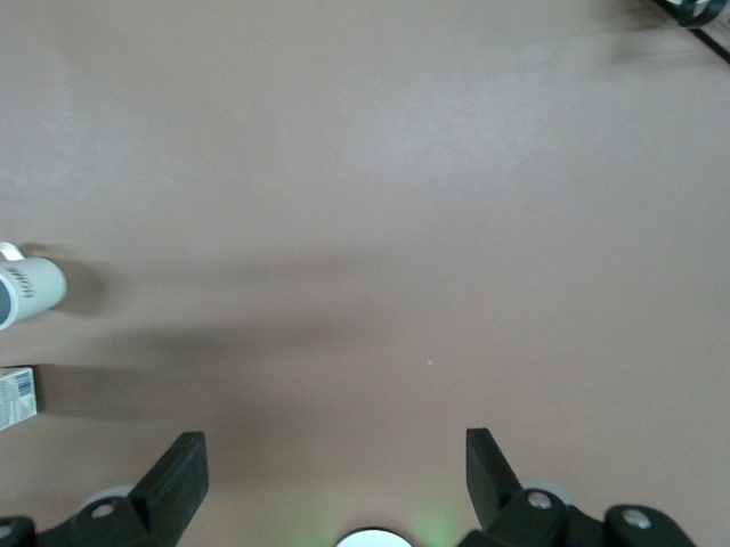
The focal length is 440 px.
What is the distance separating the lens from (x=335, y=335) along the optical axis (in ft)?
2.073

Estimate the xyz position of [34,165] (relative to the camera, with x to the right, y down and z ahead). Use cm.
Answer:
(-45.5, -15.0, 59.7)

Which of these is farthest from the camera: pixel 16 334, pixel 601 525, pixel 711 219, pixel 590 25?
pixel 16 334

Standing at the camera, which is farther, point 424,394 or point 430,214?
point 424,394

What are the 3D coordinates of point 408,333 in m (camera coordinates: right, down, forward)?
(0.058, 0.082, 0.627)

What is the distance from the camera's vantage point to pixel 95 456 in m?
0.683

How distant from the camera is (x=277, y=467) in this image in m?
0.677

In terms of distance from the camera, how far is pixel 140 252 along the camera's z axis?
617 mm

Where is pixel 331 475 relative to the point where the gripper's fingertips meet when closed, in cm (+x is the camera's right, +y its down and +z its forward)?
(-4.5, 24.9, 51.3)

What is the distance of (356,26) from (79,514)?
0.582m

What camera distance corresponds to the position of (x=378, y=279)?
2.014 ft

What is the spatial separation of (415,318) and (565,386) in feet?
0.789

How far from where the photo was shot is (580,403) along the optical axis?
0.639 metres

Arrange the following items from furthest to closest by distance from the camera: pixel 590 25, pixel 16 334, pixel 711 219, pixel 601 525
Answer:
pixel 16 334 > pixel 711 219 > pixel 590 25 > pixel 601 525

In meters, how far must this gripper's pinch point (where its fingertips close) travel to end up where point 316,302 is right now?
0.464

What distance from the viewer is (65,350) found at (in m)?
0.651

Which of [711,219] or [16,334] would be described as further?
[16,334]

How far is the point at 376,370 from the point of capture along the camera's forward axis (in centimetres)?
64.0

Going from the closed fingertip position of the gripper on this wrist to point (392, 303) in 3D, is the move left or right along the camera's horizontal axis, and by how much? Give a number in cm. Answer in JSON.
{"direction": "right", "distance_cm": 4.6}

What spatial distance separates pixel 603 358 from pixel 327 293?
40.3 centimetres

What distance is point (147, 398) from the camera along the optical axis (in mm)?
661

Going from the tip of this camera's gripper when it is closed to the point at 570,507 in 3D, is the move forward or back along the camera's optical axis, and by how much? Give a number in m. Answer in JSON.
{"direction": "back", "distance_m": 0.060}

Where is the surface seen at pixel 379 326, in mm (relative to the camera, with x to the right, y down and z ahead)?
(16, 73, 627)

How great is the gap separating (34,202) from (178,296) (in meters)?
0.235

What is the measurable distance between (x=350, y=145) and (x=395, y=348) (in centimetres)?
28.7

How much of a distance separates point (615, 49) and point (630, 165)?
145 mm

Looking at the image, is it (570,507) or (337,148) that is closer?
(570,507)
